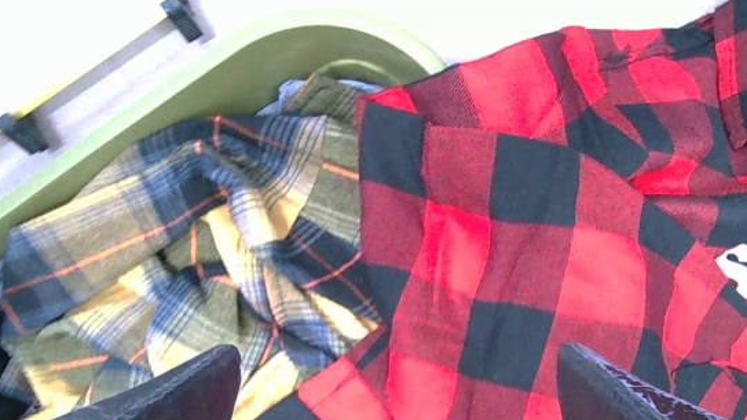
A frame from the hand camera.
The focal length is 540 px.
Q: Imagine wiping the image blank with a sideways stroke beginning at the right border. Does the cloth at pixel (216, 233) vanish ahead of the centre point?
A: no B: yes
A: A
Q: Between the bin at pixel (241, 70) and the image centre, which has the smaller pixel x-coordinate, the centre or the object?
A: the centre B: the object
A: B
